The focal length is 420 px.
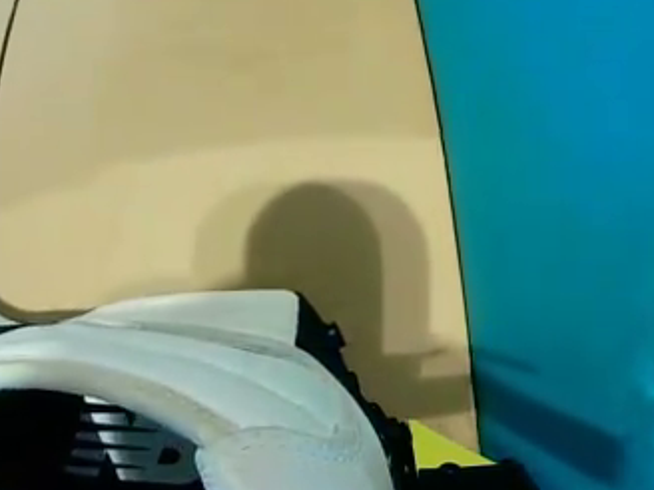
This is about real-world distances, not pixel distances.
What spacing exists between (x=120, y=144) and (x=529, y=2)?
0.16 meters

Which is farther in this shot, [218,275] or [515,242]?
[218,275]

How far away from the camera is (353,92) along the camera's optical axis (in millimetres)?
168

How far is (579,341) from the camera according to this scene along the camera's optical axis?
9.7cm

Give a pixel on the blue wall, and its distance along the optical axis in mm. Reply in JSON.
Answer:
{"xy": [589, 178], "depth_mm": 89}

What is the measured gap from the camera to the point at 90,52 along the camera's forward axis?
156mm

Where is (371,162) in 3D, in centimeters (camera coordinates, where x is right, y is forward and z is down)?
(1.8, 16.6, -3.3)

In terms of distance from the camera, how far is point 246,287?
0.16 meters

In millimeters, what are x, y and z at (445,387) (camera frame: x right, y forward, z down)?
(48, 162, 59)

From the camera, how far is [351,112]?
16.7cm

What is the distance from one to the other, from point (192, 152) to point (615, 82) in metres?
0.14

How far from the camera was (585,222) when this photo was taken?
9.2cm

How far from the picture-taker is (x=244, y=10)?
0.17 meters

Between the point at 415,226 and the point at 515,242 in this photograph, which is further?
the point at 415,226

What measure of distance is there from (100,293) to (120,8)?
5.13 inches

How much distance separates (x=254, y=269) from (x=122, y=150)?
74 mm

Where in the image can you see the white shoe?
[112,417]

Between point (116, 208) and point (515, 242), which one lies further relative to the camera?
point (116, 208)

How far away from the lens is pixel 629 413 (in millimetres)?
76
